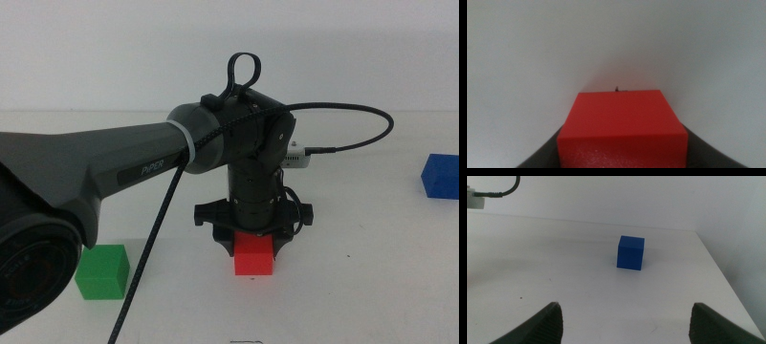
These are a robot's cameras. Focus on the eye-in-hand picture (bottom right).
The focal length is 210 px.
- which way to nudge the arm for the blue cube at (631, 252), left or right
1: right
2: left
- 1
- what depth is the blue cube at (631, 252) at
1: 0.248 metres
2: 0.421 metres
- 2
